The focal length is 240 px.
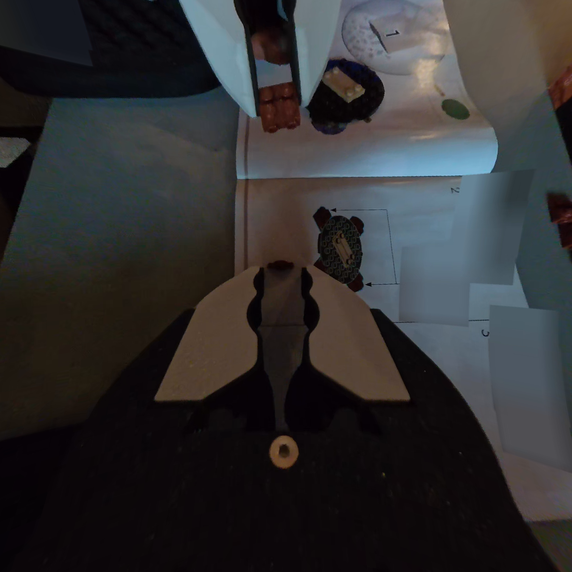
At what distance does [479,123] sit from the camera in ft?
0.555

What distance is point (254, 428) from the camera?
0.126m

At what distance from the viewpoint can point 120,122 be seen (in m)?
0.176

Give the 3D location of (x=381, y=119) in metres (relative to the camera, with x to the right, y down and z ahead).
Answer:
(0.070, -0.123, 0.177)

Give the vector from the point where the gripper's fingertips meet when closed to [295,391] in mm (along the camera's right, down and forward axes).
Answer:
(7, 68, -12)

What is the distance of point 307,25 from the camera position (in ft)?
0.295

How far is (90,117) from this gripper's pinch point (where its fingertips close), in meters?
0.185

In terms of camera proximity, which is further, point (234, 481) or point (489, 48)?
point (489, 48)

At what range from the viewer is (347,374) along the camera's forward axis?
69 mm

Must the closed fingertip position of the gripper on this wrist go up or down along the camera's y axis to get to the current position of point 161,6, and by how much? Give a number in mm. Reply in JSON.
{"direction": "up", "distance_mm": 200}

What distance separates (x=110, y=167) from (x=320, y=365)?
0.636 ft

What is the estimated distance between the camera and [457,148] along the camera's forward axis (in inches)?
6.48

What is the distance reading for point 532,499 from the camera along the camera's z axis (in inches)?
4.74

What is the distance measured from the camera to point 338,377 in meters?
0.068

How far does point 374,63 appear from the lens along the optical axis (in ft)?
0.641

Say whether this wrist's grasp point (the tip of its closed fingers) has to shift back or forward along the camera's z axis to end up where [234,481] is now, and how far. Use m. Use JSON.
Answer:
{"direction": "back", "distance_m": 0.098}

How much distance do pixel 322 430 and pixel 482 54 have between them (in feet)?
1.032

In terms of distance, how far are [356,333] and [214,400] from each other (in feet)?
0.162

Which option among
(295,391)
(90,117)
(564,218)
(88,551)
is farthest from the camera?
(90,117)

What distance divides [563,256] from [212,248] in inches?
8.89

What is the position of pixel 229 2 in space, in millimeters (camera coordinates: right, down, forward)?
(-21, -104, 88)

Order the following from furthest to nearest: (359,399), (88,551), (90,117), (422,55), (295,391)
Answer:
1. (422,55)
2. (90,117)
3. (295,391)
4. (359,399)
5. (88,551)

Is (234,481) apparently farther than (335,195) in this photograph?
No

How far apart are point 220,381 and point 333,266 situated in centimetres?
10.5

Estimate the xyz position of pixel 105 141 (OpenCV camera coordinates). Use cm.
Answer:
(-12.9, -10.3, 17.1)

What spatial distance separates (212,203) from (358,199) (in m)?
0.098
